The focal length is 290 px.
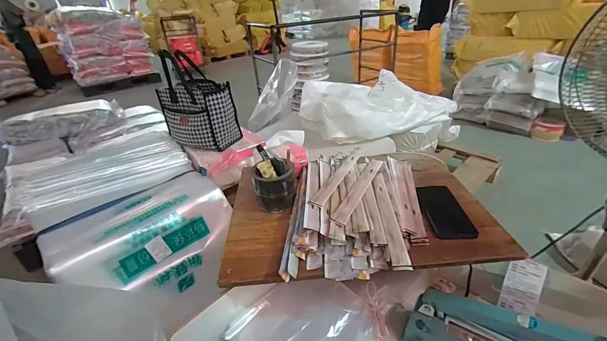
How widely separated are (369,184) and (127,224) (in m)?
0.748

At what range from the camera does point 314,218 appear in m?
0.558

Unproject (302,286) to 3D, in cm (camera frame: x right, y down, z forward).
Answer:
(-0.2, 26.1, 65.3)

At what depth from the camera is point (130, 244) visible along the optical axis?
88.2 centimetres

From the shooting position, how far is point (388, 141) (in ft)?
5.029

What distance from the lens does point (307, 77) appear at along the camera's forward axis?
2444 millimetres

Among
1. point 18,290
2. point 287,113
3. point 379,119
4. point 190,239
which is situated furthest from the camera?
point 287,113

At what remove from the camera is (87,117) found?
7.704 ft

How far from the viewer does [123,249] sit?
0.869 m

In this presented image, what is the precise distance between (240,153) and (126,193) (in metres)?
0.415

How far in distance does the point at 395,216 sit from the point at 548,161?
1.624 metres

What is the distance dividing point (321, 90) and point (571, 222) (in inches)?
59.91

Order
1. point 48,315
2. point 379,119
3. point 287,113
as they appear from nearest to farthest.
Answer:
point 48,315 → point 379,119 → point 287,113

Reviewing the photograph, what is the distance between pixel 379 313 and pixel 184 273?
64.4 cm

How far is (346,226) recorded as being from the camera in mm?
545

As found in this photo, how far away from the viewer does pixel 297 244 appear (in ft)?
1.780

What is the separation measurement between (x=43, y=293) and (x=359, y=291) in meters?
0.549

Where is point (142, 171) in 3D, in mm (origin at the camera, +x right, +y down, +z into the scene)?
(-619, 3, 1120)

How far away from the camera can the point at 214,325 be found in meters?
0.545

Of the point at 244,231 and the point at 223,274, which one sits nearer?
the point at 223,274

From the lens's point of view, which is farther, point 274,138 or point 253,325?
point 274,138

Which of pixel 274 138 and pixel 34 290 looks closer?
pixel 34 290

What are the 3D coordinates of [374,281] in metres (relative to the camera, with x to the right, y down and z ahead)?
(0.149, 0.234, 0.615)
